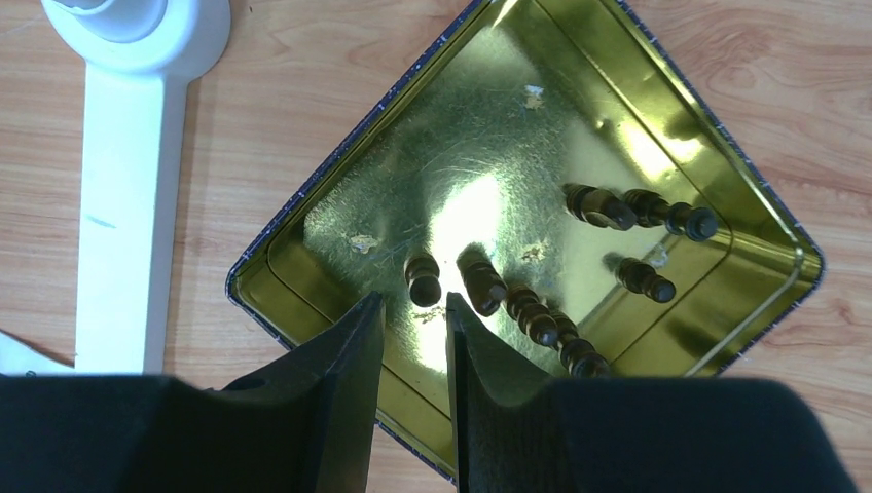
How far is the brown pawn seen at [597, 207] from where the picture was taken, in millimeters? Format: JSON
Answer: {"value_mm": 180}
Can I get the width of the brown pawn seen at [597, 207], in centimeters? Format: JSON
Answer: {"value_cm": 1.5}
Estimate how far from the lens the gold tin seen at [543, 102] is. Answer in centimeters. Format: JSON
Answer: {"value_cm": 19.9}
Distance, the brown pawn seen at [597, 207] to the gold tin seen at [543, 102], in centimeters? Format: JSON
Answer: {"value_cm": 5.6}
